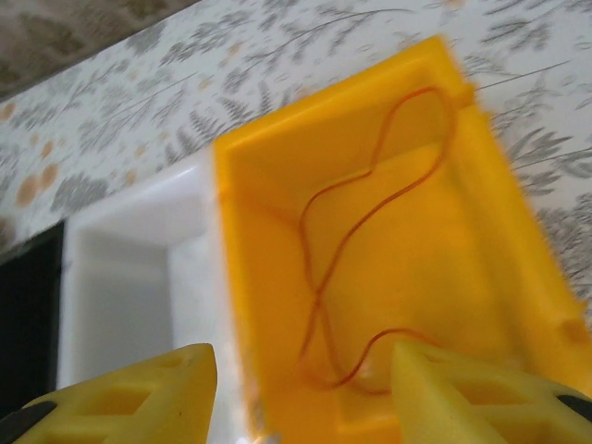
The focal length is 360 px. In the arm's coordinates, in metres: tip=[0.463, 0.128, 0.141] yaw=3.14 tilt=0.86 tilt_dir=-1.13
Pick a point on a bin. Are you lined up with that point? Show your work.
Bin: at (518, 277)
Going straight down, the gripper lands at: (401, 346)
Error right in the image ≈ 0.056 m
Error up in the image ≈ 0.023 m
Image right, in the arm's axes = (cos(yaw), sin(yaw)) = (cos(3.14), sin(3.14)) = (-1.000, 0.002)
Image up, in the arm's axes = (-sin(yaw), cos(yaw)) = (-0.002, -1.000)
Move = error right * image right + error up * image up = 0.056 * (-1.000, 0.002) + 0.023 * (-0.002, -1.000) = (-0.056, -0.023) m
New position = tip + move = (0.463, 0.128) + (-0.056, -0.023) = (0.407, 0.105) m
Length of the move = sqrt((-0.056)^2 + (-0.023)^2) = 0.061 m
Lined up (within 0.02 m)? 0.061 >= 0.02, so no
